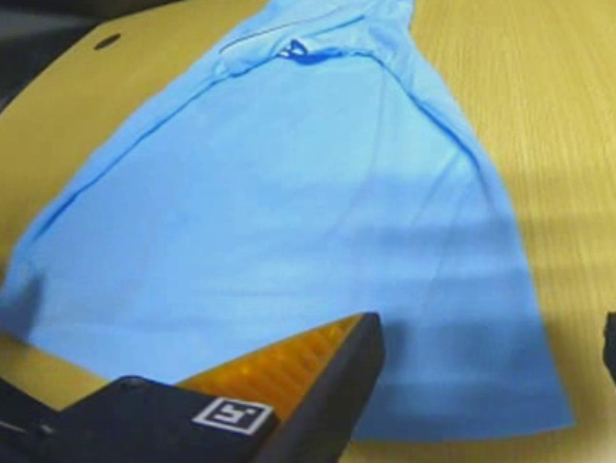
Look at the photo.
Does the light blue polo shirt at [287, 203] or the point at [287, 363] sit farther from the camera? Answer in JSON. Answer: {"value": "light blue polo shirt at [287, 203]"}
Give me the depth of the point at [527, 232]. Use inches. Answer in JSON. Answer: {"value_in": 8.4}
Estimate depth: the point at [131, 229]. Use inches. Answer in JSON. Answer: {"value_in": 13.2}
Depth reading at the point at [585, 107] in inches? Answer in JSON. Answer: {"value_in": 9.8}
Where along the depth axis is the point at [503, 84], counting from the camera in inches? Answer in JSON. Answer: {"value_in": 11.7}
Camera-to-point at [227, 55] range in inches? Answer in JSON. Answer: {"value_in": 17.2}
